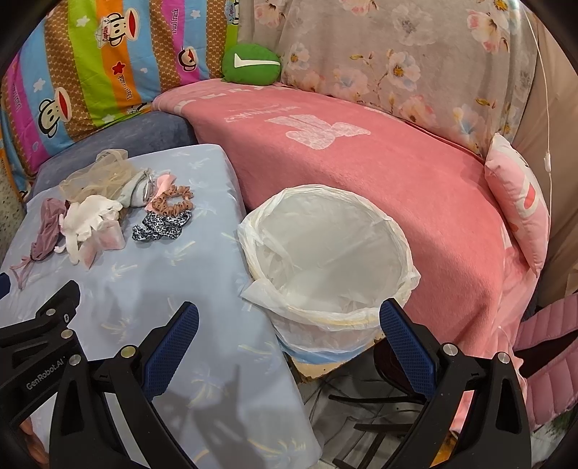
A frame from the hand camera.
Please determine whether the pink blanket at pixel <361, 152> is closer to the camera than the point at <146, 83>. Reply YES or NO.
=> YES
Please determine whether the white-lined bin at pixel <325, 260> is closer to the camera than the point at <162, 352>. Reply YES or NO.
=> NO
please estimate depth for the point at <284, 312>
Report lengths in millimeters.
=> Approximately 222 mm.
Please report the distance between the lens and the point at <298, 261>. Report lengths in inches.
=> That's 19.3 in.
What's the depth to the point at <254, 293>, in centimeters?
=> About 23.5 cm.
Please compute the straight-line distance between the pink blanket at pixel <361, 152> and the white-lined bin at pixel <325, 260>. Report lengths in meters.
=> I get 0.267 m.
